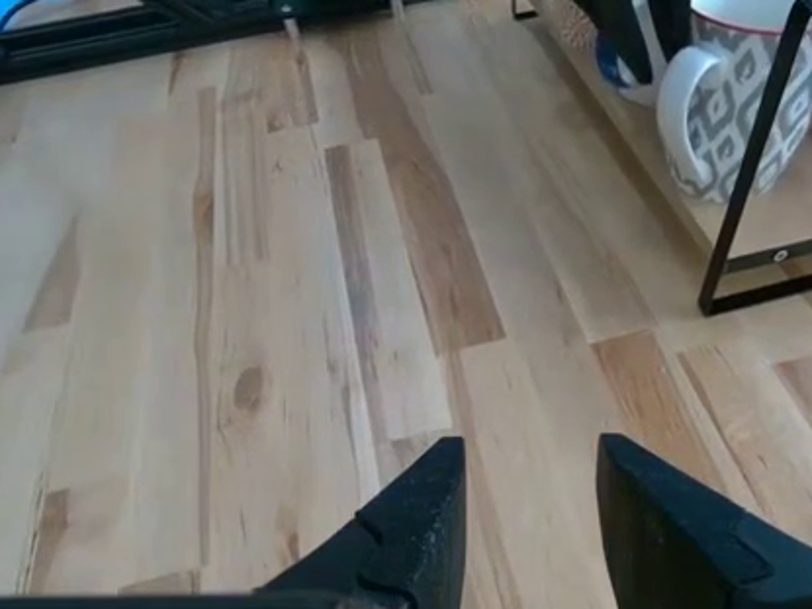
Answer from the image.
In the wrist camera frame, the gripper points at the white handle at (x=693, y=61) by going up.
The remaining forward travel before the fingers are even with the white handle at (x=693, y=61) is 220 millimeters.
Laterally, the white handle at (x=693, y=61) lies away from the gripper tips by 89 millimeters to the right.
